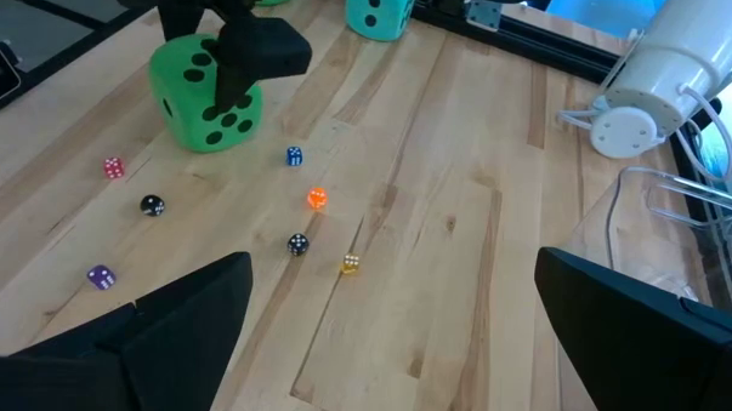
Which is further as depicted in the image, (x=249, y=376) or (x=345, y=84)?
(x=345, y=84)

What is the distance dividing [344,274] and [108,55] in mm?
373

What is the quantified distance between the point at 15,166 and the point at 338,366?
0.327 m

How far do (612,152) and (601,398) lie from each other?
1.619 feet

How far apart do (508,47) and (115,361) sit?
26.30 inches

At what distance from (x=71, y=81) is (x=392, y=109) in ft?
1.146

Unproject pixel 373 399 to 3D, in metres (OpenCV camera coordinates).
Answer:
(0.005, 0.141, 0.286)

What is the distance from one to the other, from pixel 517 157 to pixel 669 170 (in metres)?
0.221

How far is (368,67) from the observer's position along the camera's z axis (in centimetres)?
52.4

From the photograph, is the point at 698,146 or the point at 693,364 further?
the point at 698,146

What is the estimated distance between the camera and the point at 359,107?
0.472 meters

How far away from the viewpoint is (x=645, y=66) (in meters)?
0.458

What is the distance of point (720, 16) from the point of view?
0.429 meters

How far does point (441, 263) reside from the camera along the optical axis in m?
0.364

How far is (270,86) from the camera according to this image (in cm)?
46.4

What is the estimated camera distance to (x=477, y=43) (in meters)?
0.615

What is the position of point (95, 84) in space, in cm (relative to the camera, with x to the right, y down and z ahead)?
(-28.7, -12.9, 41.5)

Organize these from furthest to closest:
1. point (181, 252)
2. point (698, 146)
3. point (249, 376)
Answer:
1. point (698, 146)
2. point (181, 252)
3. point (249, 376)

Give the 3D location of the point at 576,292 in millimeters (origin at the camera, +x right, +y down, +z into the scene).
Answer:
(50, 21, 94)

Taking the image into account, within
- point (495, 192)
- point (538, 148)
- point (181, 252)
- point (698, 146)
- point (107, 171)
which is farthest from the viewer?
point (698, 146)

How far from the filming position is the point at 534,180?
454 mm

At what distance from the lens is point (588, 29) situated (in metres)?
0.696

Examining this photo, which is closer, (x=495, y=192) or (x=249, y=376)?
(x=249, y=376)
